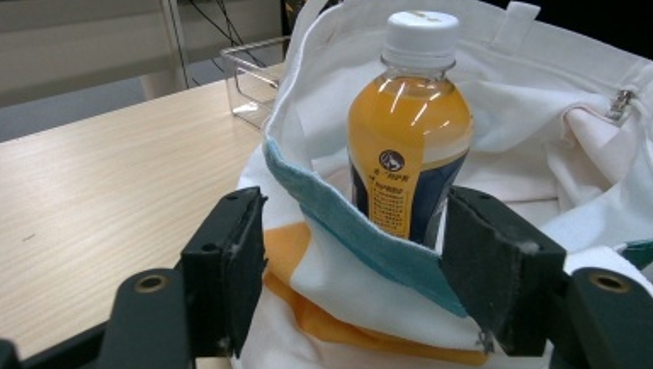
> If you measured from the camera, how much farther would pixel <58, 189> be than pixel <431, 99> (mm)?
Approximately 180 mm.
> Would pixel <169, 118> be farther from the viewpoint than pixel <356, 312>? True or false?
True.
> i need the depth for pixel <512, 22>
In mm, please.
Approximately 300 mm.
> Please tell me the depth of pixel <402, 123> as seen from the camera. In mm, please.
Approximately 157 mm.
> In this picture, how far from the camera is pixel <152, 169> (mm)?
Approximately 365 mm.
